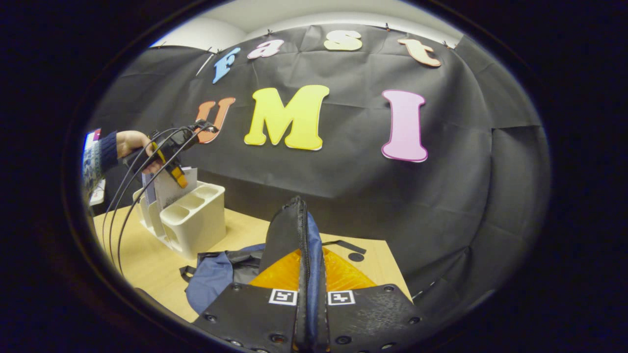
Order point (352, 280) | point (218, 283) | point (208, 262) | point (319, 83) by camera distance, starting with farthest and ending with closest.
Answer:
point (319, 83) → point (208, 262) → point (218, 283) → point (352, 280)

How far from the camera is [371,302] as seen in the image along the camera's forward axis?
0.175 feet

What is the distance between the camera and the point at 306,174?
1.908 feet

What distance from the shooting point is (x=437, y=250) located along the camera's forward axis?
19.05 inches

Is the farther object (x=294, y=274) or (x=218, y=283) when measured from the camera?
(x=218, y=283)

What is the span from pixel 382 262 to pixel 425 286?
1.477 feet

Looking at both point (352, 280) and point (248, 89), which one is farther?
point (248, 89)

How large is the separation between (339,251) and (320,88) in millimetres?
704

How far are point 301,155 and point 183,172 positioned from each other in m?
0.43

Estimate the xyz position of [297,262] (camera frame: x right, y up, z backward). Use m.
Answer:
(-0.010, -0.061, -0.111)

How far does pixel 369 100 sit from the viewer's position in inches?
18.81

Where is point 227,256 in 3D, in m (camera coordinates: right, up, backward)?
(-0.211, -0.189, -0.336)

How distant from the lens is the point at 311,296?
71mm

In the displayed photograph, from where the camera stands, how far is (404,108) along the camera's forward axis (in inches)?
16.87

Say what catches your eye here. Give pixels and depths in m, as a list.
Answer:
- blue schoolbag (216, 282): 0.249 m

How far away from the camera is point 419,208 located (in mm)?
490

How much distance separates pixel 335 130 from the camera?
1.743 feet

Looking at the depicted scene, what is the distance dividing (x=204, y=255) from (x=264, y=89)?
2.553 ft
